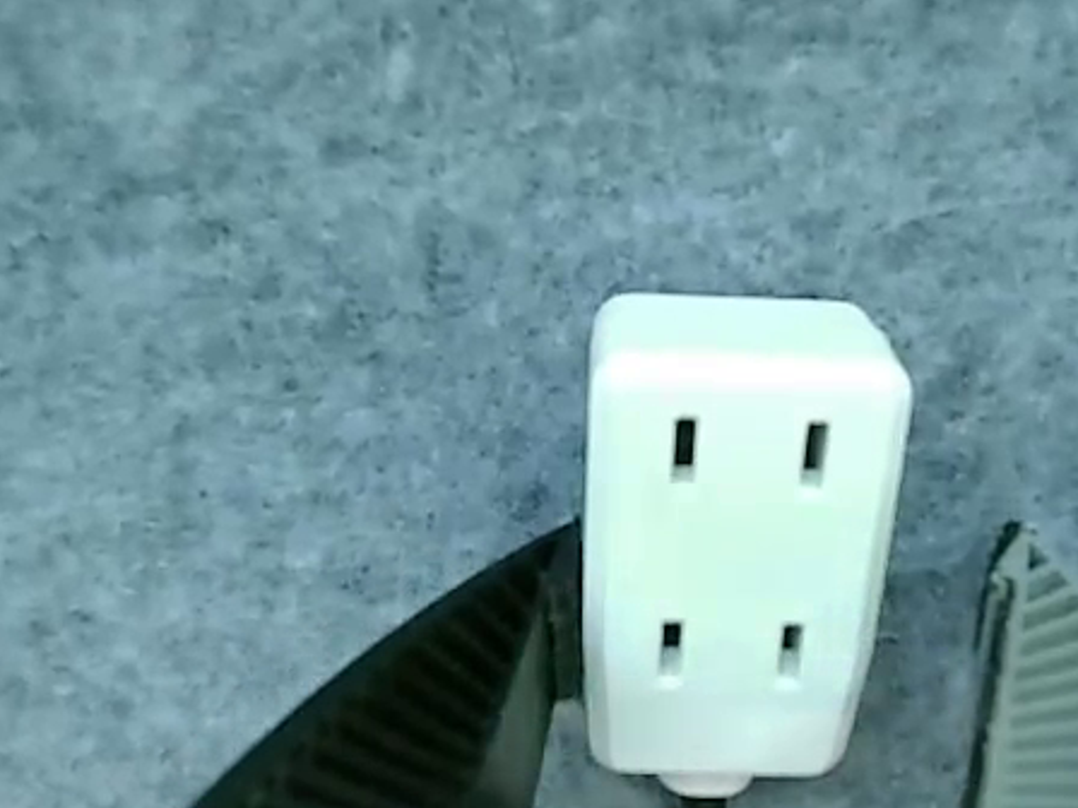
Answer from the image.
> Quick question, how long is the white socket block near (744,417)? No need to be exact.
56 mm
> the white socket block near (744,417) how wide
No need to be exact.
30 mm
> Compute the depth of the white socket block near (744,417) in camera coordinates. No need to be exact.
100 mm
